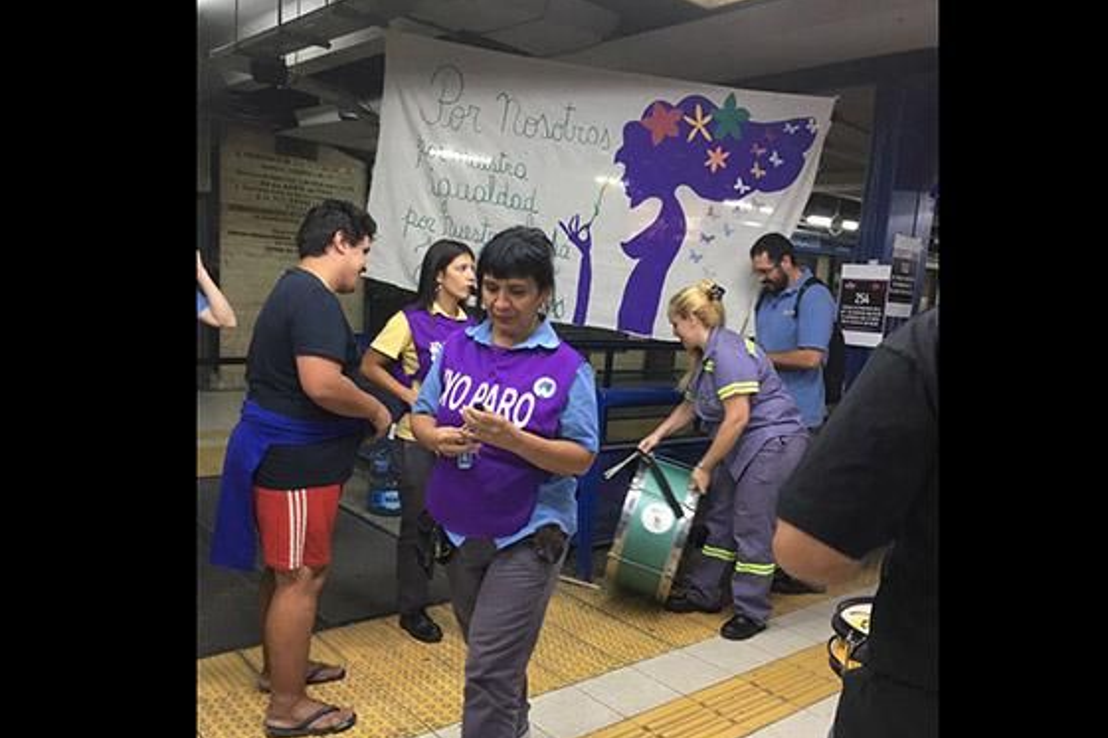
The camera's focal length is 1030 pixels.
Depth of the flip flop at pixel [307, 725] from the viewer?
278 cm
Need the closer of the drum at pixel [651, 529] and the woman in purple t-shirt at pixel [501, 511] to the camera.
the woman in purple t-shirt
